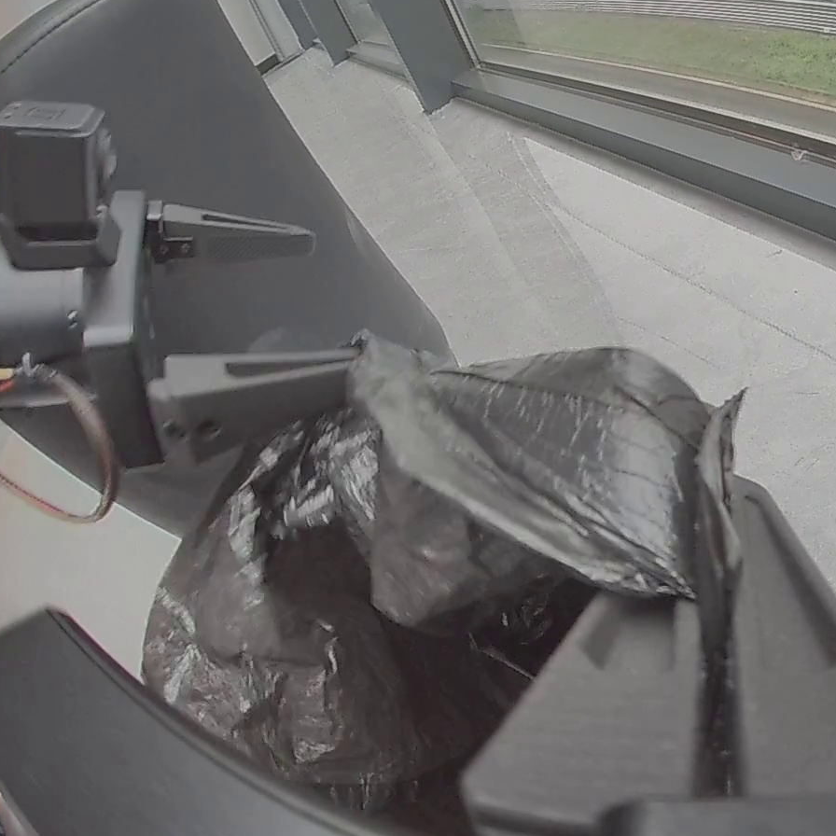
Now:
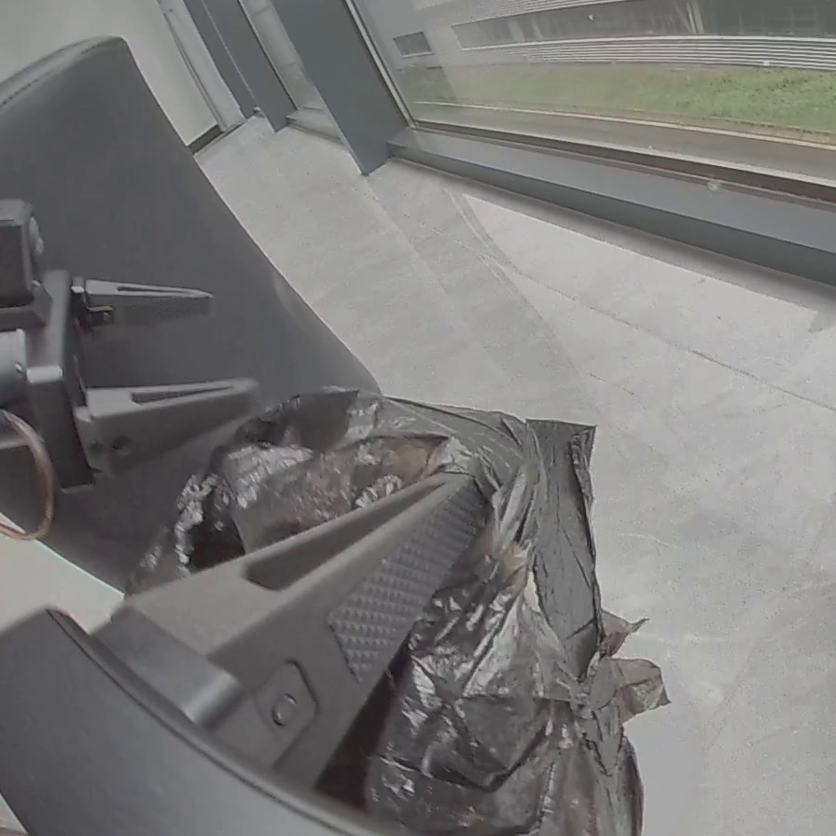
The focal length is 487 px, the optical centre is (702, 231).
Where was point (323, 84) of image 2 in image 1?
[389, 19]
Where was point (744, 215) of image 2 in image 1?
[827, 190]
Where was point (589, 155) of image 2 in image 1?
[663, 111]
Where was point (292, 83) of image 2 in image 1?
[355, 17]
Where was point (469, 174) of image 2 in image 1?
[535, 120]
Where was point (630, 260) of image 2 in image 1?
[703, 223]
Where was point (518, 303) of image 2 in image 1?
[585, 257]
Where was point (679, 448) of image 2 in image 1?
[750, 421]
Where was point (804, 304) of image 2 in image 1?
out of view
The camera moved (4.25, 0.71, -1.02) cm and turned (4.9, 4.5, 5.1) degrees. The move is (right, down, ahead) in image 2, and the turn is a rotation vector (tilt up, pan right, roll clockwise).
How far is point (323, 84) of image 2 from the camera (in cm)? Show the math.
Match in image 1: (389, 19)
Lens distortion: too large to triangulate
Depth ≈ 84.8 cm
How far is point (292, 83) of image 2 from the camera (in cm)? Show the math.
Match in image 1: (355, 17)
Lens distortion: too large to triangulate
Depth ≈ 164.4 cm
